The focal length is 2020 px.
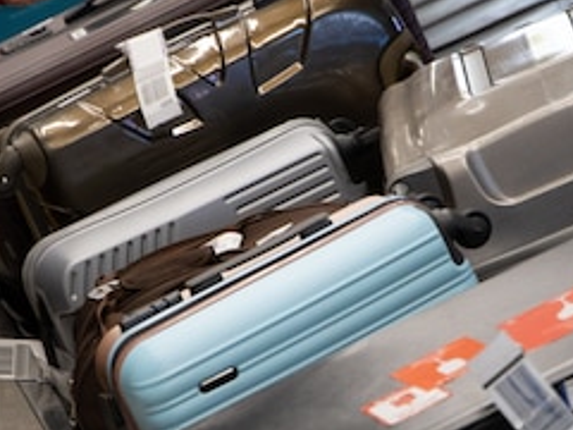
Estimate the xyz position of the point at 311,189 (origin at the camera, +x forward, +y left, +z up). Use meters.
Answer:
(3.24, -0.04, 0.04)

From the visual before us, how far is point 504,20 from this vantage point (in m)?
4.91

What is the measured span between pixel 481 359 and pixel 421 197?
621 mm

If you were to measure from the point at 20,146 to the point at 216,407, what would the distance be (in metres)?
0.96

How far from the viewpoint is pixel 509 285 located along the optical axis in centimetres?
251

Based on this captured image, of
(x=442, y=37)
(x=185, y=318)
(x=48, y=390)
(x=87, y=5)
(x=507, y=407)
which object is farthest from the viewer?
(x=442, y=37)

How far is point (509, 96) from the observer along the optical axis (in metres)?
3.05

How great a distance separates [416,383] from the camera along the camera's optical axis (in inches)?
93.7

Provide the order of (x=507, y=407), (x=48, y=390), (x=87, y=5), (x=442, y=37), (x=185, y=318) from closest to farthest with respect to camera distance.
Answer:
(x=507, y=407)
(x=185, y=318)
(x=48, y=390)
(x=87, y=5)
(x=442, y=37)

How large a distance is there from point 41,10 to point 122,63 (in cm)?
94

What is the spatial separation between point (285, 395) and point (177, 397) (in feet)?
0.69

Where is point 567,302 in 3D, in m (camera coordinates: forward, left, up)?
(2.42, -0.34, -0.10)

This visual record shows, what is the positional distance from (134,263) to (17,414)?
428 millimetres

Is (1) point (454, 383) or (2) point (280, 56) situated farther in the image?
(2) point (280, 56)

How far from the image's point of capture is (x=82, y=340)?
3.05 meters

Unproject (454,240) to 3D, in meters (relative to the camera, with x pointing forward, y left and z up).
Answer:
(2.81, -0.23, -0.03)

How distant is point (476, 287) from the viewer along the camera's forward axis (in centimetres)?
254

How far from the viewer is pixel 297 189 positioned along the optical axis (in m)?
3.24

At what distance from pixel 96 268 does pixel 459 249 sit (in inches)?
27.4

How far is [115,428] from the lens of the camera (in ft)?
9.18

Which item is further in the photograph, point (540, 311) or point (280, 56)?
point (280, 56)

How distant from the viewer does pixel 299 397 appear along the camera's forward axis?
2.46 m
